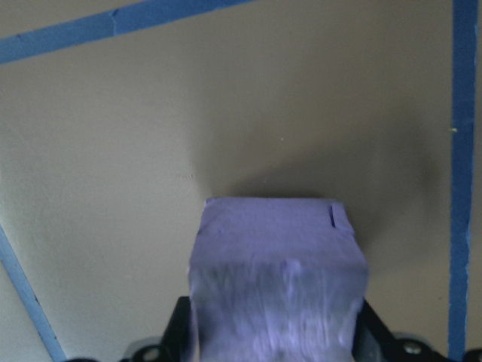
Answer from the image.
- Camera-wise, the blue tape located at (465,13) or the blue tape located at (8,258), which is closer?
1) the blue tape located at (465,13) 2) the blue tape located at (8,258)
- 1
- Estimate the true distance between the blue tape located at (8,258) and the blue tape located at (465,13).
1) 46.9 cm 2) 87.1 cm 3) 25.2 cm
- 3
